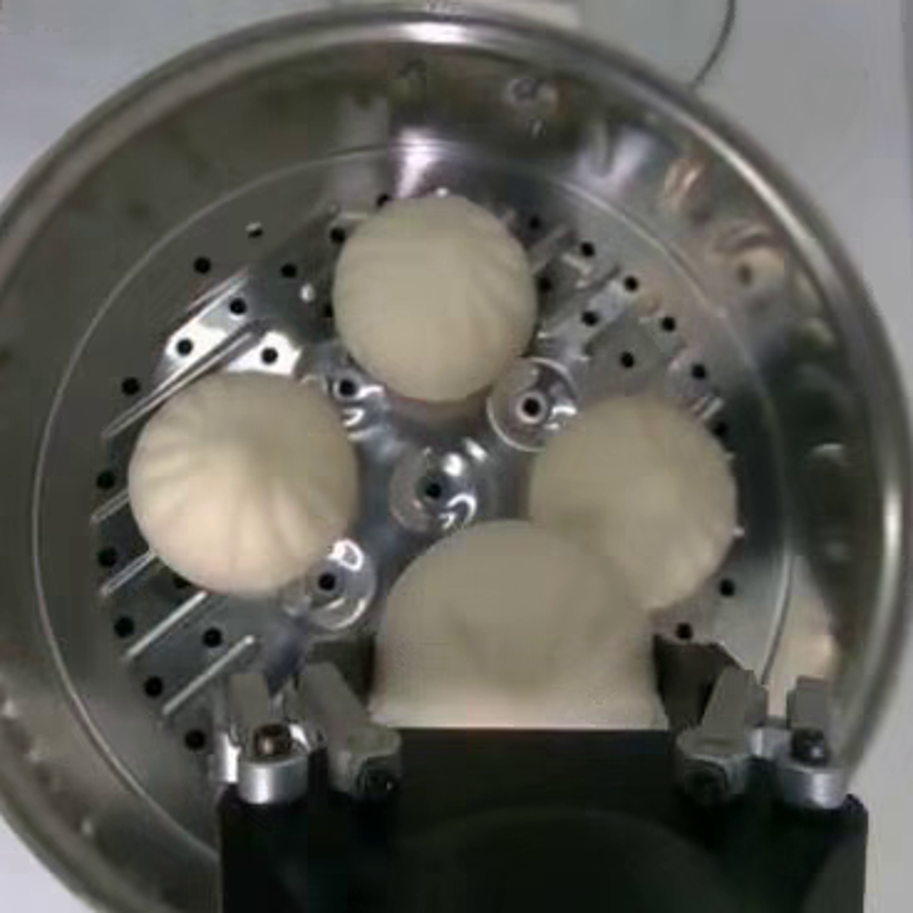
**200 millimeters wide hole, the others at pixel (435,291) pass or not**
Yes.

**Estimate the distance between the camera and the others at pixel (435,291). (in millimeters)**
About 276 millimeters.

